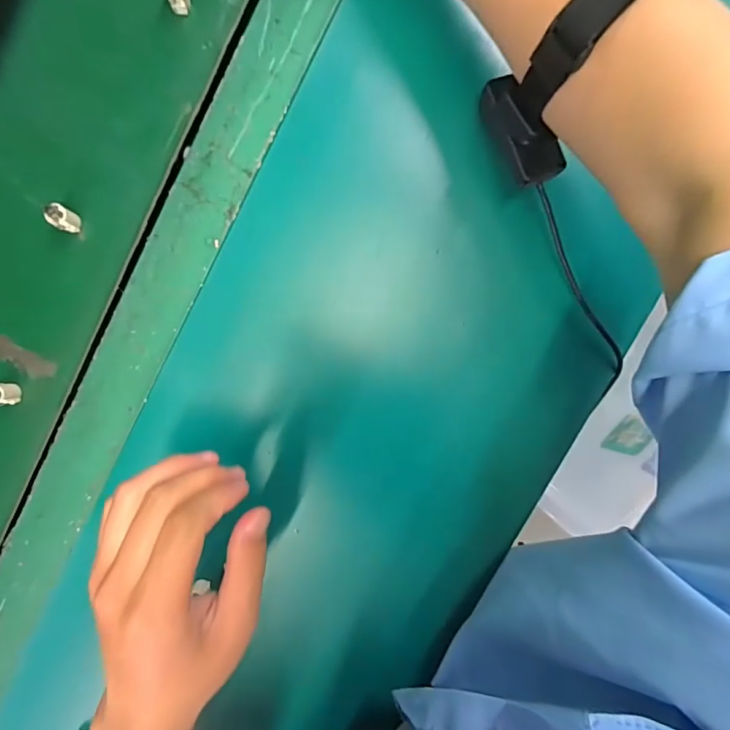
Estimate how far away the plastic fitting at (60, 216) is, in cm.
33.2
